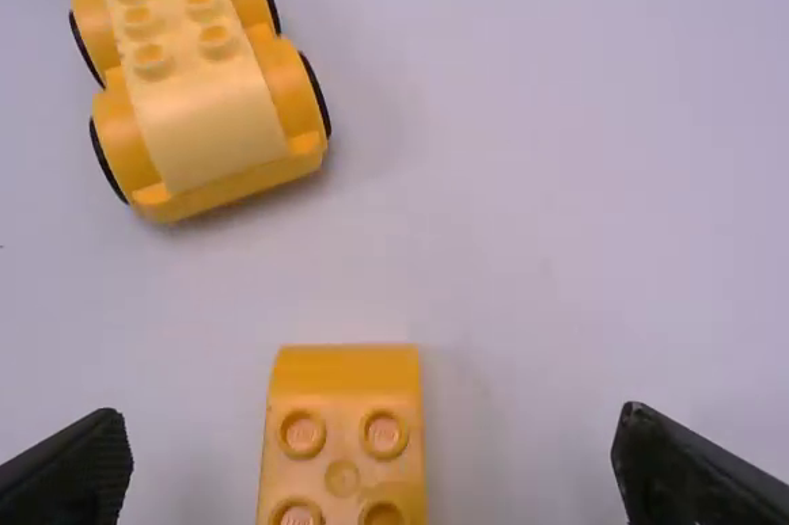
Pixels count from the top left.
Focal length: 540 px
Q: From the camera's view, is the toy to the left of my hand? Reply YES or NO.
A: YES
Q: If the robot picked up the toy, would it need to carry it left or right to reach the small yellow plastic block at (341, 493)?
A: right
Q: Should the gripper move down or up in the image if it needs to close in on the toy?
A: up
